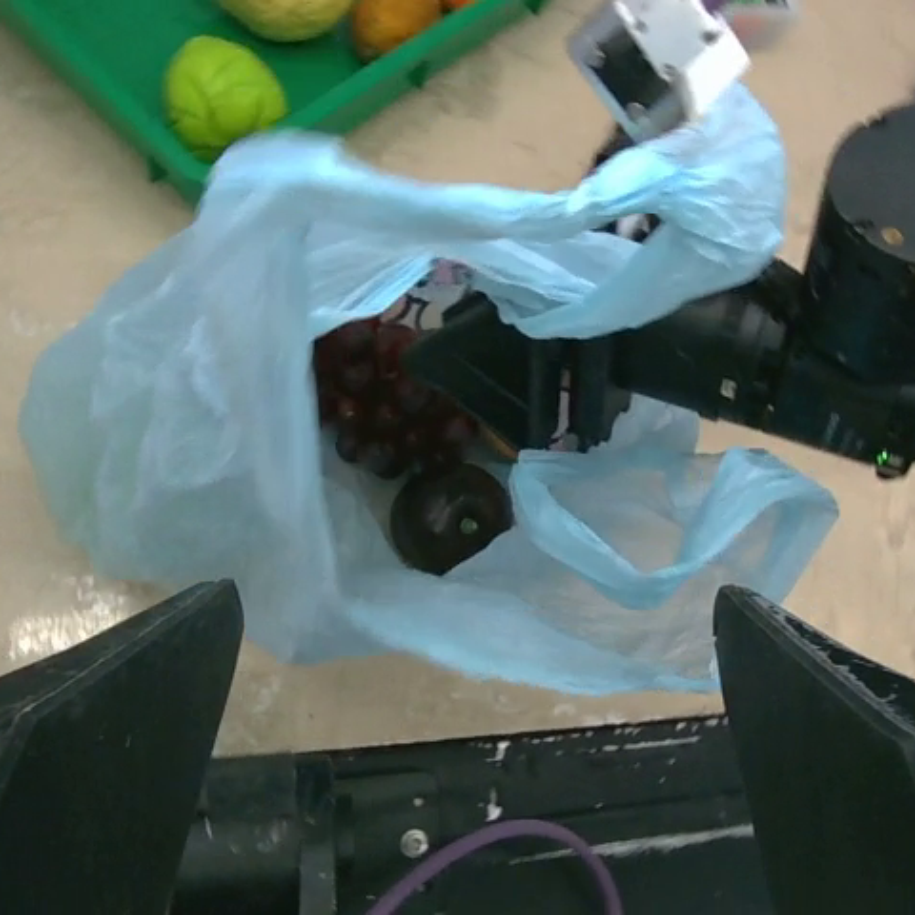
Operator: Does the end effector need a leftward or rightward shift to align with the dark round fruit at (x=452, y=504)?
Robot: left
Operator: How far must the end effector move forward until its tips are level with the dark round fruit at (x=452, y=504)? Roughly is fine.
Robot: 7 in
